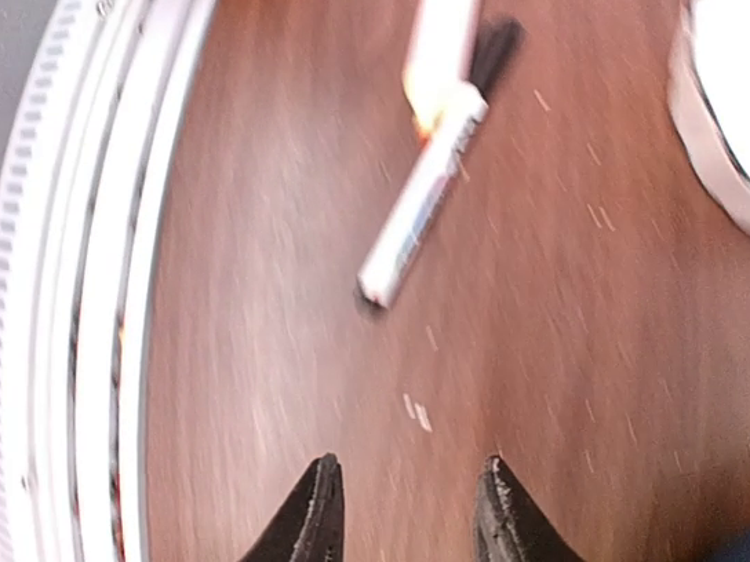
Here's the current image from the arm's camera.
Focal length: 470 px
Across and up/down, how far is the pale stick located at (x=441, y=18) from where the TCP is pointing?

0.7 inches to the right, 3.7 inches up

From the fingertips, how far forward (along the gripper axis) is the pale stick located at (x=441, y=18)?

6.1 inches

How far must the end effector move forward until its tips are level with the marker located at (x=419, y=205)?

4.3 inches

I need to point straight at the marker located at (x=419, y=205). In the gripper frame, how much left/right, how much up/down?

0.2 inches to the right, 0.8 inches up

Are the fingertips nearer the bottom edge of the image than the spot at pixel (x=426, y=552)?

no

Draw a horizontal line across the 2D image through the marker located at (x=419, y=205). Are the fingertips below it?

yes

